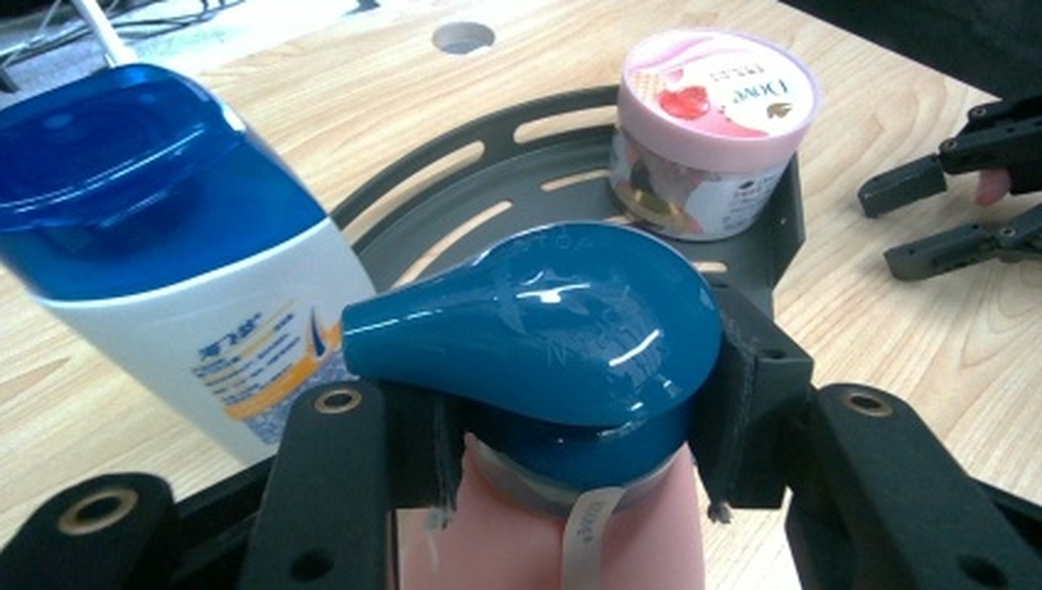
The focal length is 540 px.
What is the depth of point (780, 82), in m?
0.26
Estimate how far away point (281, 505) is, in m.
0.05
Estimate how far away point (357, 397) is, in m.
0.07
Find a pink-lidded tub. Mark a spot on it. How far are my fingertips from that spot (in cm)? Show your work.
Where the fingertips would meet: at (566, 330), depth: about 11.4 cm
Pink-lidded tub: at (718, 92), depth: about 25.6 cm
Forward = object depth - fingertip depth = 25.6 - 11.4 = 14.2 cm
Right of the fingertips: about 8.6 cm
Down from the fingertips: about -10.5 cm
Distance = sqrt(forward^2 + right^2 + down^2) = sqrt(14.2^2 + 8.6^2 + (-10.5)^2) = 19.6 cm
